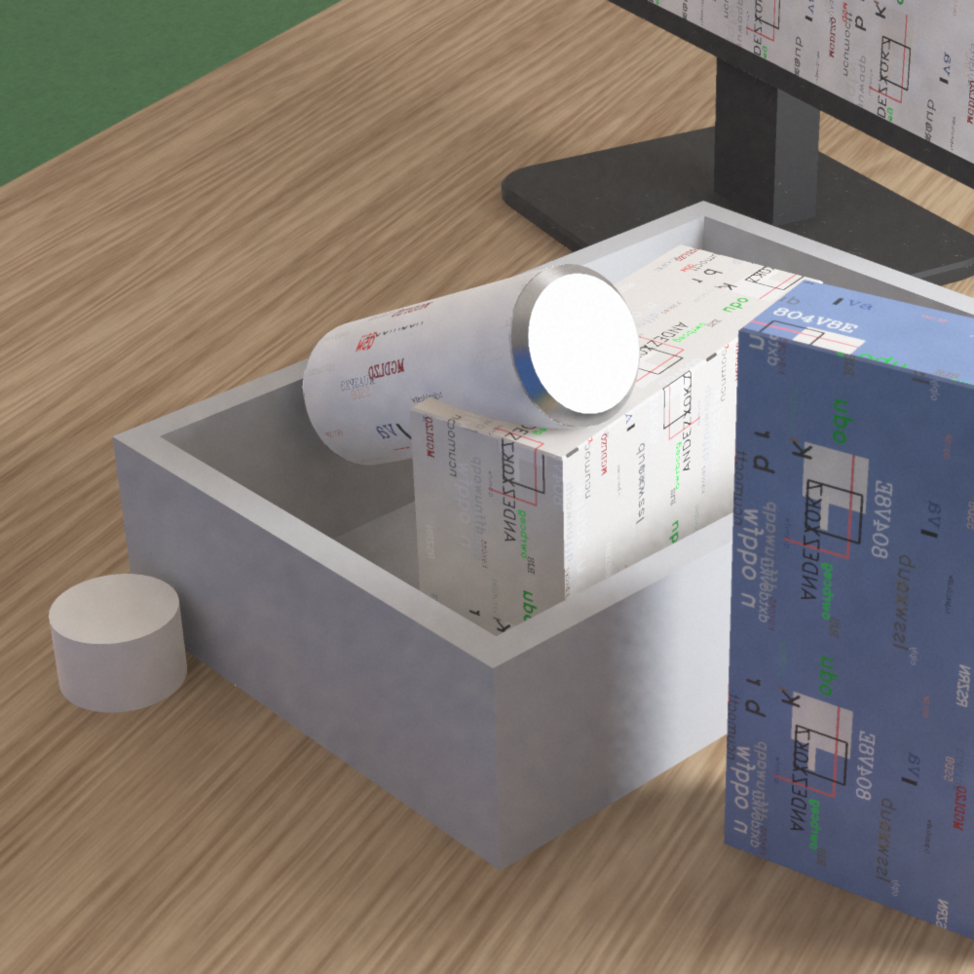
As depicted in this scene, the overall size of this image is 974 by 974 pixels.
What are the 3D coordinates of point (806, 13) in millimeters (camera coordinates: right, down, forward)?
(144, -213, 974)

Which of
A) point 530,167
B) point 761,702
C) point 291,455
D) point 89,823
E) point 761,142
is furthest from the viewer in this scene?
point 530,167

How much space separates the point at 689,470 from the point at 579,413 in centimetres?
7.5

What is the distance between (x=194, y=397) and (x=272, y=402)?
0.168 m

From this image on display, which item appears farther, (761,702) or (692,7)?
(692,7)

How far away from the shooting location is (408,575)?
808 mm

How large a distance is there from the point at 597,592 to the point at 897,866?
0.393 ft

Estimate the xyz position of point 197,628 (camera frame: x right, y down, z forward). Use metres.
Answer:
(-0.102, 0.050, 0.761)

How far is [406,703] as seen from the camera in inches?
26.37

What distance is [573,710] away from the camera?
65.9cm

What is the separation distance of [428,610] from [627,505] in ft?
0.326

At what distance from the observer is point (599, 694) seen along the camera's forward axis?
0.665 m

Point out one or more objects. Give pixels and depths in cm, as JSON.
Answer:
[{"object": "can", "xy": [476, 361], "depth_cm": 69.6}]

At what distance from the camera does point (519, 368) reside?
680mm

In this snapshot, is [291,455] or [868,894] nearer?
[868,894]

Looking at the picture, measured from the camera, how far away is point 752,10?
1.014 meters

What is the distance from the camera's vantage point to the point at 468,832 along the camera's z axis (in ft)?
2.196

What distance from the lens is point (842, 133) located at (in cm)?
120.1
